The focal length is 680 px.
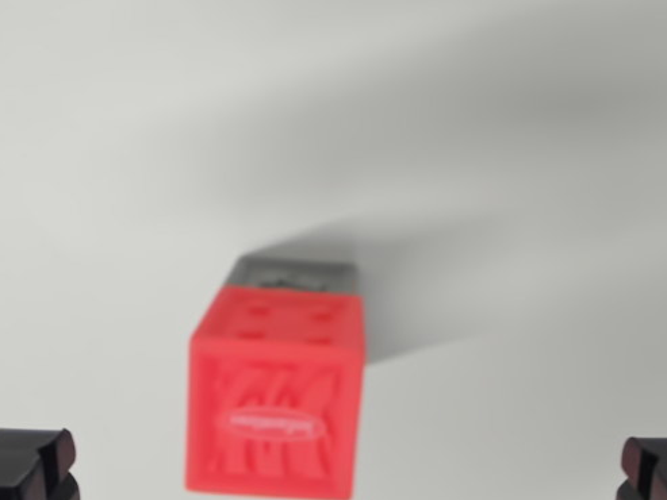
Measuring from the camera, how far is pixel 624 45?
11.08 inches

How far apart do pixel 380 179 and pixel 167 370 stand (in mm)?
135

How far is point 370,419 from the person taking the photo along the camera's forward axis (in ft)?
1.078

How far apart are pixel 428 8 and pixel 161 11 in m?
0.108

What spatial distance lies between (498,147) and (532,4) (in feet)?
0.191

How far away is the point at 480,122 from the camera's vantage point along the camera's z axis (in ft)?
0.957

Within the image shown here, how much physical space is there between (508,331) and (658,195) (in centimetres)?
8.9

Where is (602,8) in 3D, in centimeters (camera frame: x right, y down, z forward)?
(10.9, -9.8, 27.8)

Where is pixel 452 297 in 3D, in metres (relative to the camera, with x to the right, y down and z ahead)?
(0.055, 0.022, 0.312)

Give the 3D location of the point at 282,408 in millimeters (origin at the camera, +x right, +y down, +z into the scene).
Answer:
(-16, 49, 212)

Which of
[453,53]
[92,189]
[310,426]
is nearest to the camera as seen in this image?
[310,426]

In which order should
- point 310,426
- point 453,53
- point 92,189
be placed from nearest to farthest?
point 310,426, point 453,53, point 92,189

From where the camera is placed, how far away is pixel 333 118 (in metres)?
0.294

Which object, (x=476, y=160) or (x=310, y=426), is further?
(x=476, y=160)

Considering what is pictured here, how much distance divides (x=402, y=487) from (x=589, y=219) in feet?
0.518

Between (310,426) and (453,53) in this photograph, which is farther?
(453,53)

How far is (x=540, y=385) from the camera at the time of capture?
1.053 ft

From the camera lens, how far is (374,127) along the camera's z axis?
0.294 meters

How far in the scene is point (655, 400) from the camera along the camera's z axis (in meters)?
0.321

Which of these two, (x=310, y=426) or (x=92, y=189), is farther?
(x=92, y=189)

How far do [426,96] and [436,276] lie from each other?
0.080 metres

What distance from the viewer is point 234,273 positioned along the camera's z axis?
0.947 ft

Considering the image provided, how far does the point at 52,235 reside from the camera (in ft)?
1.022
